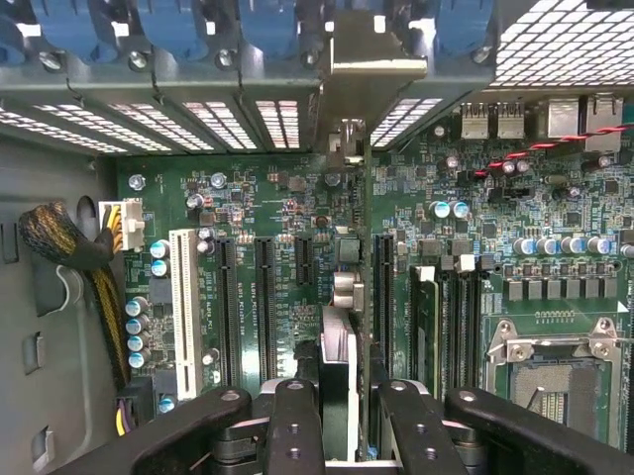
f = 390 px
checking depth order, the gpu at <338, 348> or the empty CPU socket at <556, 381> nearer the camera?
The gpu is the nearer one.
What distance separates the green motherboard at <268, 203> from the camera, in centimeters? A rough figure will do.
Its depth is about 20 centimeters.
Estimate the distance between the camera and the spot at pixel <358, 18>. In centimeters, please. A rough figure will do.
About 8 centimeters.
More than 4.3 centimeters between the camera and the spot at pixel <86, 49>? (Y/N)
Y
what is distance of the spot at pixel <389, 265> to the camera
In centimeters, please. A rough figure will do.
About 20 centimeters from the camera.
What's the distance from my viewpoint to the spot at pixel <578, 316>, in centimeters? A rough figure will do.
21 centimeters.
